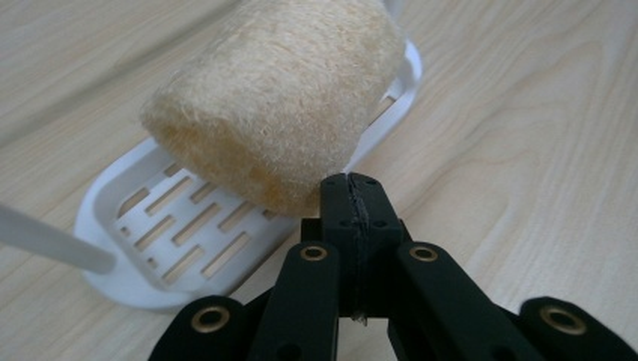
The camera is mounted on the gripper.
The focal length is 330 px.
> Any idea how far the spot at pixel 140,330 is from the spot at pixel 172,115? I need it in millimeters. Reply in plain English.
The spot at pixel 140,330 and the spot at pixel 172,115 sit about 79mm from each other.
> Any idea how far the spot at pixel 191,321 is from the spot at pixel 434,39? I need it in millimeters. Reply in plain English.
The spot at pixel 191,321 and the spot at pixel 434,39 sit about 187mm from each other.
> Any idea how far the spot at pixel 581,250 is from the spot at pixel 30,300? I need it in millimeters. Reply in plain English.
The spot at pixel 581,250 and the spot at pixel 30,300 sit about 214mm from each other.
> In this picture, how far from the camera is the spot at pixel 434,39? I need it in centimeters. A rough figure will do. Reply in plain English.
Seen from the camera, the spot at pixel 434,39 lies at a depth of 18cm.
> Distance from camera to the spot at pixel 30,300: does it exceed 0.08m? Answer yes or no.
Yes
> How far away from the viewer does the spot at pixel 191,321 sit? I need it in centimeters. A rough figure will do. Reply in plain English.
The distance from the camera to the spot at pixel 191,321 is 5cm.
